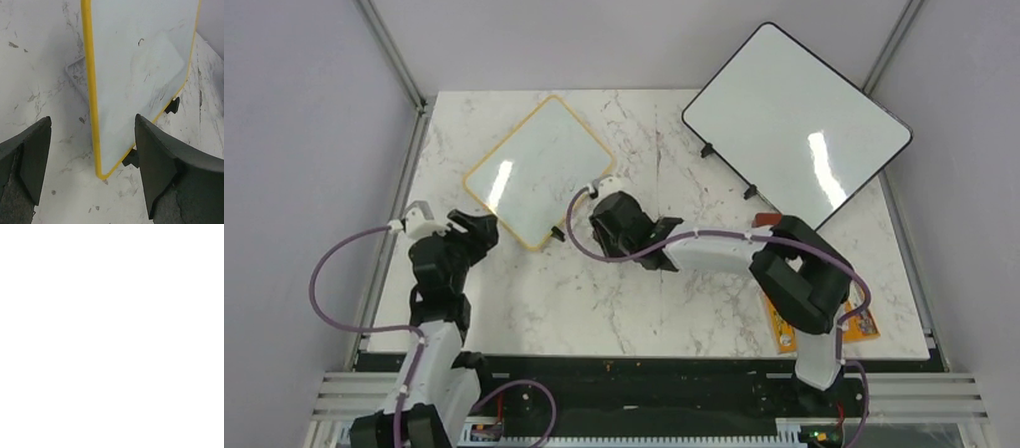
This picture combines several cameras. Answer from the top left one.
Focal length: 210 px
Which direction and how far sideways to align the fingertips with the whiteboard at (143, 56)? 5.7cm right.
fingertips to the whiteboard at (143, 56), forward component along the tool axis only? Roughly 10.5cm.
